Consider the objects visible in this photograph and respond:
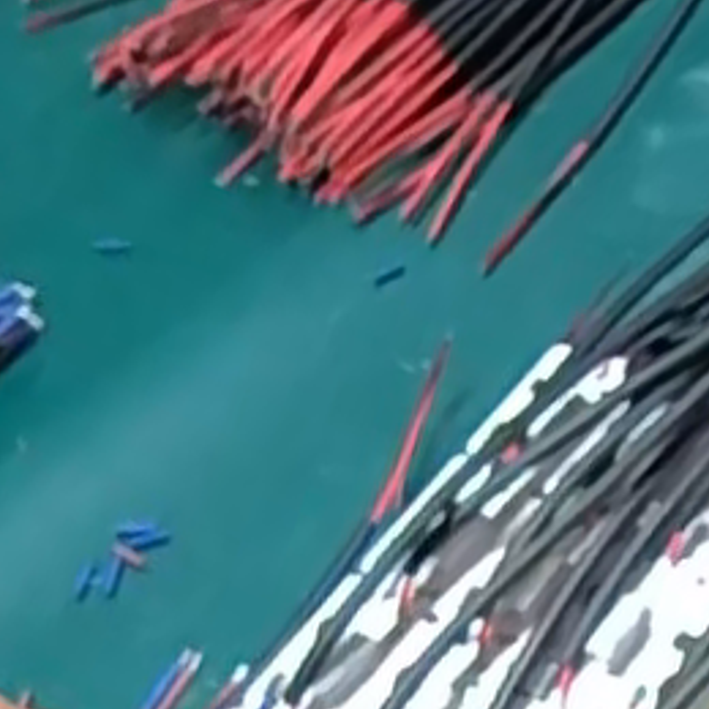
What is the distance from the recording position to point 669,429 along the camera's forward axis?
359 millimetres

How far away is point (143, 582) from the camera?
38.5cm

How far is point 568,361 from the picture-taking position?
1.241 feet

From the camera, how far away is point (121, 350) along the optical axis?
432 millimetres

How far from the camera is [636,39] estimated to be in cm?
48.4

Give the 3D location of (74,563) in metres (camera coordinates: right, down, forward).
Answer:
(-0.059, 0.044, 0.390)

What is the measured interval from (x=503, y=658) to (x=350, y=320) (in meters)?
0.114

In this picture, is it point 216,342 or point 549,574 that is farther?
point 216,342

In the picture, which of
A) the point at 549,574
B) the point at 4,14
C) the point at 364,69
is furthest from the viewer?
the point at 4,14

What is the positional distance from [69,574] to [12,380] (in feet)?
0.201

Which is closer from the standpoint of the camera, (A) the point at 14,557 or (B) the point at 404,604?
(B) the point at 404,604

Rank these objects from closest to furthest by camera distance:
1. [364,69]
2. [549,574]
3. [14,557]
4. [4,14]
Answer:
[549,574] → [14,557] → [364,69] → [4,14]

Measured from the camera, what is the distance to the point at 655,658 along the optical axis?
1.081 ft

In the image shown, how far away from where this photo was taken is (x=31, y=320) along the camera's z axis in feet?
1.451

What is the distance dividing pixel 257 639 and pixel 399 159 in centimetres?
13.9

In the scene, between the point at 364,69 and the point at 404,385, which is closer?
the point at 404,385

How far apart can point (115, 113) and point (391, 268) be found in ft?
0.359

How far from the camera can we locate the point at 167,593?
383 millimetres

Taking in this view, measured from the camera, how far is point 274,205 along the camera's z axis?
458 millimetres

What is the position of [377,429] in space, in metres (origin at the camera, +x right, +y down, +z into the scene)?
(0.005, 0.017, 0.401)

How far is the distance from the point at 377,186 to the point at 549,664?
0.155 meters

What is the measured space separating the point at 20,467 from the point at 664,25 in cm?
21.3

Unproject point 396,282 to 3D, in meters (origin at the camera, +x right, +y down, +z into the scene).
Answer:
(0.010, -0.018, 0.432)
